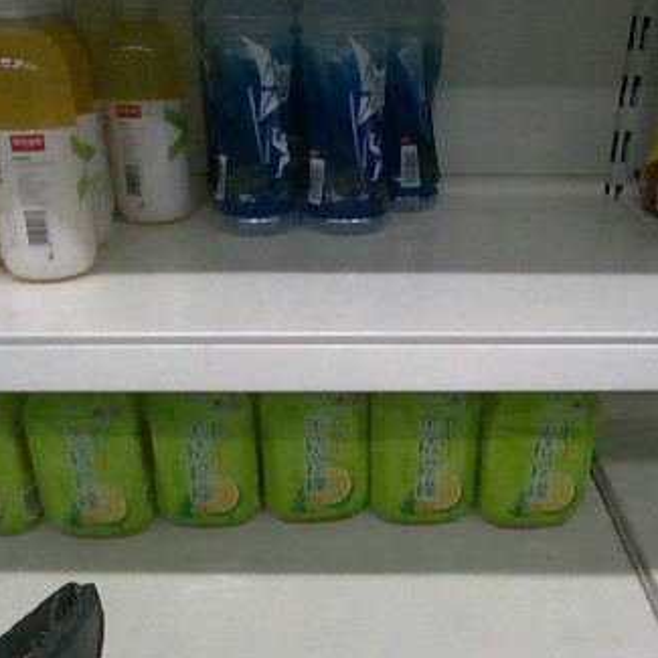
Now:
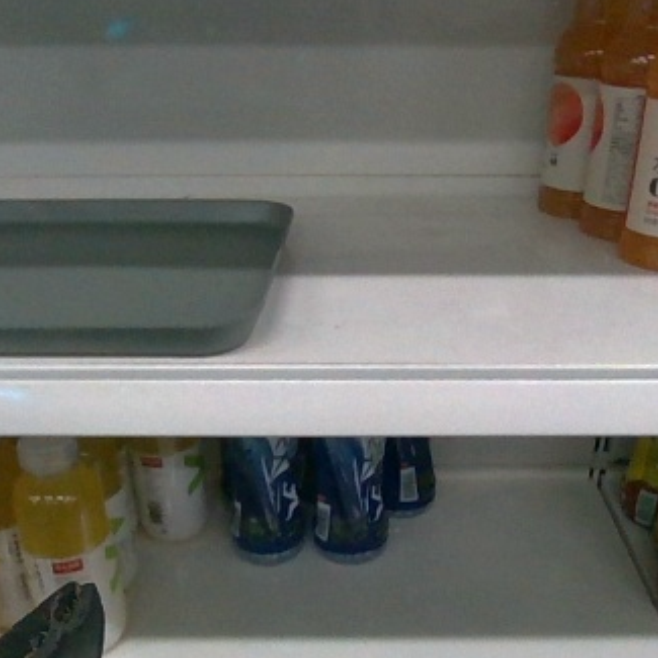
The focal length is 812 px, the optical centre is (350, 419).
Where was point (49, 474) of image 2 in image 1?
[8, 32]
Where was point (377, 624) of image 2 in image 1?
[375, 266]
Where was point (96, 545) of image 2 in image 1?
[60, 125]
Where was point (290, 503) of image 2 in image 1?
[280, 156]
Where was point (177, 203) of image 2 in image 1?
out of view
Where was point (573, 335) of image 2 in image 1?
out of view
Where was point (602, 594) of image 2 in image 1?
[624, 250]
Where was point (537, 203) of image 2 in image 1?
out of view
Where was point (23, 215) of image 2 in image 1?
out of view
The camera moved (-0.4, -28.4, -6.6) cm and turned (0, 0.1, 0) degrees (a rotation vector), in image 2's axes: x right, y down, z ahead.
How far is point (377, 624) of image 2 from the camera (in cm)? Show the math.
In image 1: (375, 266)
Lens distortion: small
With the camera's turn undone = (375, 266) rotated by (0, -0.1, 0) degrees = (374, 266)
Shift in y = 266 - 624 = -358 px
Pixels from centre = 266 - 419 = -153 px
Depth = (focal length * move down - pixels from centre * move ahead) / shift = (812 * (-28.4) - (-153) * (-6.6)) / (-358) = (-23060.8 - 1009.8) / (-358) = -24070.6 / (-358) = 67.2 cm
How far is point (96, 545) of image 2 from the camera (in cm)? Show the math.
In image 1: (60, 125)
Lens distortion: small
With the camera's turn undone = (60, 125) rotated by (0, -0.1, 0) degrees = (58, 125)
Shift in y = 125 - 545 = -420 px
Pixels from centre = 125 - 419 = -294 px
Depth = (focal length * move down - pixels from centre * move ahead) / shift = (812 * (-28.4) - (-294) * (-6.6)) / (-420) = (-23060.8 - 1940.4) / (-420) = -25001.2 / (-420) = 59.5 cm
